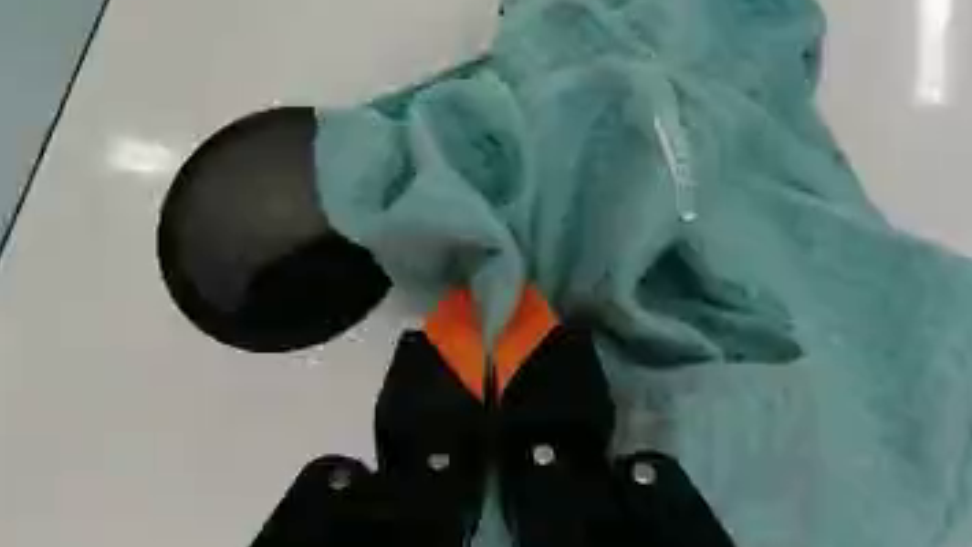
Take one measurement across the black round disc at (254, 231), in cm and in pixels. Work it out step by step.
Actual span ≈ 8.6 cm
Opposite edges: (211, 135), (305, 345)
Span in the image = √((305 − 211)² + (345 − 135)²) = 230 px
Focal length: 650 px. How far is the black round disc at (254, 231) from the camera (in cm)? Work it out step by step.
Distance = focal length × actual span / span in the image = 650 × 8.6 / 230 = 24.3 cm
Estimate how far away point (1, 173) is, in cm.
104.1
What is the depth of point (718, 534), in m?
0.112
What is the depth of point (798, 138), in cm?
21.3
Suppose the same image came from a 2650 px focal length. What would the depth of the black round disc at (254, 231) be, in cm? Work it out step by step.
Distance = focal length × actual span / span in the image = 2650 × 8.6 / 230 = 99.1 cm
